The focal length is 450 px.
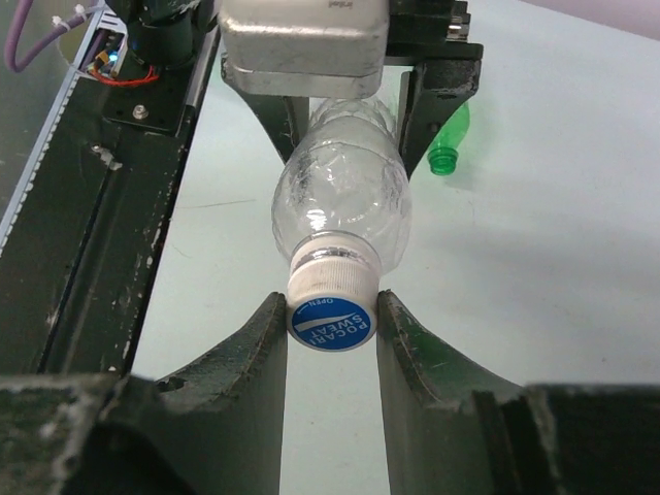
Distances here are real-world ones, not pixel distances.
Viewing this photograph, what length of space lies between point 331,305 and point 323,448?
0.931ft

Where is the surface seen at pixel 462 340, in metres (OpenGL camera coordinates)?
(0.129, -0.091, -0.431)

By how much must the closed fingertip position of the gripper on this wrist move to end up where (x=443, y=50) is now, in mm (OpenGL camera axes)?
(40, 88, -8)

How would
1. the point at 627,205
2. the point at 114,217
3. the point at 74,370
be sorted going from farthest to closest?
the point at 627,205 → the point at 114,217 → the point at 74,370

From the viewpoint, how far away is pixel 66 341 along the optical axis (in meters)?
0.358

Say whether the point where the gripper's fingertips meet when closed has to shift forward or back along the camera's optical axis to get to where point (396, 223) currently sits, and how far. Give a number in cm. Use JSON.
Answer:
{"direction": "forward", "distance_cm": 3.3}

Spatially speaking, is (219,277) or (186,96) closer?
(219,277)

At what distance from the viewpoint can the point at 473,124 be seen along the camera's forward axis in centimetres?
53.9

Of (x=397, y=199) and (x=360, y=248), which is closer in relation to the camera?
(x=360, y=248)

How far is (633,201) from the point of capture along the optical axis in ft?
1.800

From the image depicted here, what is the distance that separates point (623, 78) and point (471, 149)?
30.9 cm

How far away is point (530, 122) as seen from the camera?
0.560 m

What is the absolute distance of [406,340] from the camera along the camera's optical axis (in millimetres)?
98

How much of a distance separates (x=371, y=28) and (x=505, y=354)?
1.319 ft

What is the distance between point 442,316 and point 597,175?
298 millimetres

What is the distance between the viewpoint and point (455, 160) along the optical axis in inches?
18.38

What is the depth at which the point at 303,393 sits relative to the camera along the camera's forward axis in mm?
383

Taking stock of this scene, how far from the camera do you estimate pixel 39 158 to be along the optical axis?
40.9 centimetres

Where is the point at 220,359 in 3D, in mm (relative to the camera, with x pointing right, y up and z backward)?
(-22, -23, -90)

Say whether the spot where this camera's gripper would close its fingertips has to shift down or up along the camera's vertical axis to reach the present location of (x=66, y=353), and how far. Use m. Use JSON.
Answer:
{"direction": "down", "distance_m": 0.067}

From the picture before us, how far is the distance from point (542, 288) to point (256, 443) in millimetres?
453

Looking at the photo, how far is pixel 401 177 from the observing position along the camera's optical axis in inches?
7.51

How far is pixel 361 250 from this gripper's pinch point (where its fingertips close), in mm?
20

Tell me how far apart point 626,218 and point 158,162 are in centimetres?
54.3

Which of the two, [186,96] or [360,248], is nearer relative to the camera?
[360,248]

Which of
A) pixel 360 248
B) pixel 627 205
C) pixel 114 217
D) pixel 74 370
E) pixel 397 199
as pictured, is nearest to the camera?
pixel 360 248

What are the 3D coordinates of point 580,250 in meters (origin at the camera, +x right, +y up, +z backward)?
(0.286, -0.003, -0.502)
